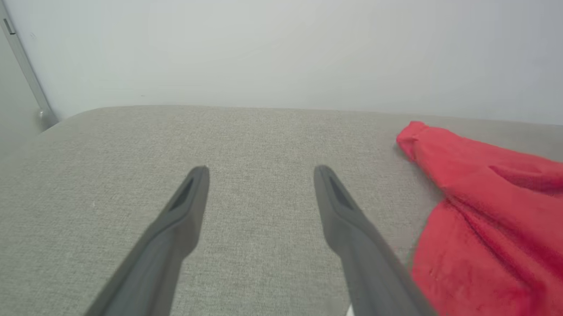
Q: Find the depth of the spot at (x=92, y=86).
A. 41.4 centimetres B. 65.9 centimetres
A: B.
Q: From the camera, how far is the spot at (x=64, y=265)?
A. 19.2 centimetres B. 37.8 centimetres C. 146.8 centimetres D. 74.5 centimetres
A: A.
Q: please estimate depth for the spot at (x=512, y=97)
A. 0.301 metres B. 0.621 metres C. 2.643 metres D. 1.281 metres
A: B.
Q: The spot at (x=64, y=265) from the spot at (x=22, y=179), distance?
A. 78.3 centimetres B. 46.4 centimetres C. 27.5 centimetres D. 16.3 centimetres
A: D.
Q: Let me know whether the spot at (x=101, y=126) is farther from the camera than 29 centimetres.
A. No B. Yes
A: B.
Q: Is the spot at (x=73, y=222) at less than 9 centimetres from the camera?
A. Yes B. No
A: B.
